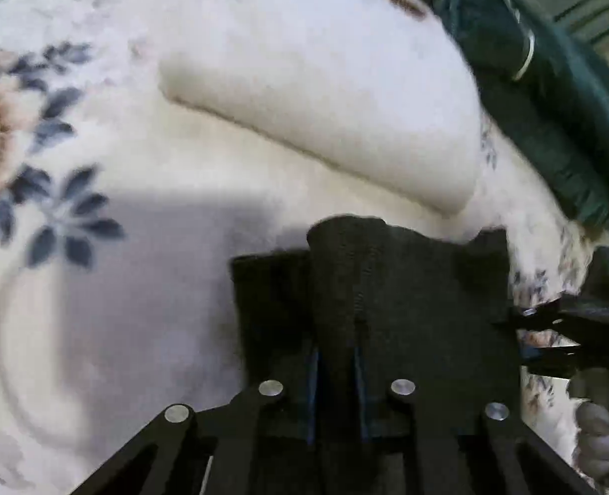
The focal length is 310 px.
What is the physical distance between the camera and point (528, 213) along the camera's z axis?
409 millimetres

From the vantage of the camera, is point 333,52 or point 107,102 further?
point 333,52

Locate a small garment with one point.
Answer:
[380, 287]

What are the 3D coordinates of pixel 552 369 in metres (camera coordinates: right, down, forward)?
(0.230, 0.117, 0.201)

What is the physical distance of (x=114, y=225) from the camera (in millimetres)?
145

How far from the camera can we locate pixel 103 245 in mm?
139

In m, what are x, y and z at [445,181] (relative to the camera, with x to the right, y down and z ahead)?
(0.118, -0.057, 0.236)

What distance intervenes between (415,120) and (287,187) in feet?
0.39

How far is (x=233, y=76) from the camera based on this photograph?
174 millimetres

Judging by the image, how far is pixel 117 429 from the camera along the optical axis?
0.11 m

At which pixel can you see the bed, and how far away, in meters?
(141, 257), 0.148 meters

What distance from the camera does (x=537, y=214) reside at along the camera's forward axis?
433 millimetres

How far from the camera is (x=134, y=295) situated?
14.1 centimetres

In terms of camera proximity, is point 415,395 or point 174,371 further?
point 174,371

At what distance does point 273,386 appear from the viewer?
8.1 centimetres

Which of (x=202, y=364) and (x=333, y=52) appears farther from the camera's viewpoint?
(x=333, y=52)

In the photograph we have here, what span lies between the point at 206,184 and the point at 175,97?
0.07 meters

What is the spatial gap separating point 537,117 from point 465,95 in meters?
0.32

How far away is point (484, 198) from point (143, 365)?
39.3 centimetres

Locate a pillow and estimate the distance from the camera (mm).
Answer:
(330, 108), 194 mm
